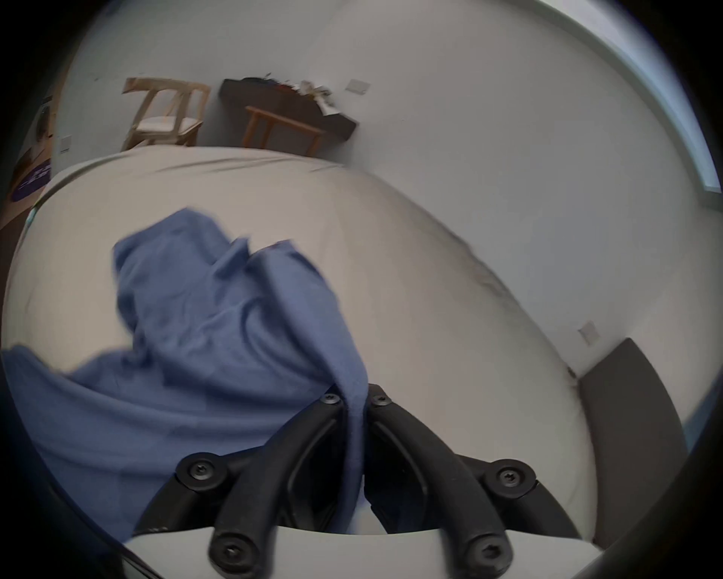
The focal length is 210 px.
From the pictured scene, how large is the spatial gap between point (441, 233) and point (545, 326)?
0.867 m

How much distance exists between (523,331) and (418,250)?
0.562 m

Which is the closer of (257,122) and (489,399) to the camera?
(489,399)

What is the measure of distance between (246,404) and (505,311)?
86.2 cm

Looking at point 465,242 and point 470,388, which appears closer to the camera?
point 470,388

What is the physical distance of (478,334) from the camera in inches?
16.85

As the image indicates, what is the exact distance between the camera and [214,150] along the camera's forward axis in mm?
409

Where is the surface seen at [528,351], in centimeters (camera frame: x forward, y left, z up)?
(57.3, -57.2, -20.8)

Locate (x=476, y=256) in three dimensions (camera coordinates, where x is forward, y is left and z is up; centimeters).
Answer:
(108.4, -64.2, 19.2)

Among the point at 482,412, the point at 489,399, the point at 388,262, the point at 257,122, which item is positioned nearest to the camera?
the point at 482,412

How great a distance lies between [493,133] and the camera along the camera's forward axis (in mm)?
795

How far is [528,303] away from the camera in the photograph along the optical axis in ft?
3.262

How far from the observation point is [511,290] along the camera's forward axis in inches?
40.68

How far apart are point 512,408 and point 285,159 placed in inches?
35.44

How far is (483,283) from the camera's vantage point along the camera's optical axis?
0.766 meters

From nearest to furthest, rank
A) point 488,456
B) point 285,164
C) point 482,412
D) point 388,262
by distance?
point 488,456 < point 482,412 < point 388,262 < point 285,164

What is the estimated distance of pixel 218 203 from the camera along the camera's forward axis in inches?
10.87

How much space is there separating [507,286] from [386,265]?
0.998m

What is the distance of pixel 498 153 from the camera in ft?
2.725

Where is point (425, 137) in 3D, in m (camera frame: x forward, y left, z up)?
(0.988, -0.362, 0.875)

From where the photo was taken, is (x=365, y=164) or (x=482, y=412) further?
(x=365, y=164)

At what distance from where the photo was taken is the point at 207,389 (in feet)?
0.401

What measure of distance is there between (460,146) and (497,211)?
409 millimetres
